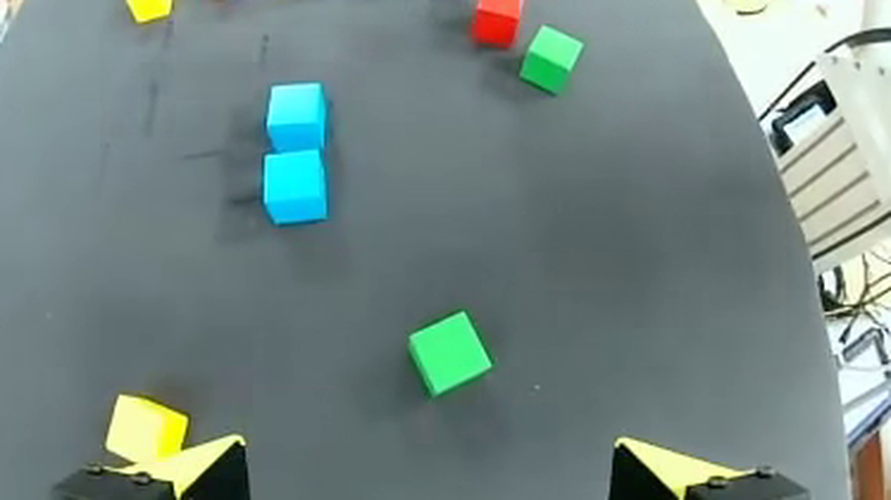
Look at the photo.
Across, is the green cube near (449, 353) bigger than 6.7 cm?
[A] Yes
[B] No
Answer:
B
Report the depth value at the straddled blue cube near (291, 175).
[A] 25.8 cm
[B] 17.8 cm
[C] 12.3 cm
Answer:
A
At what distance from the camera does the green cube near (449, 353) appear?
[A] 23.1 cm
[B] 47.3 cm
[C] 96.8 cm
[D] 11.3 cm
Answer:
A
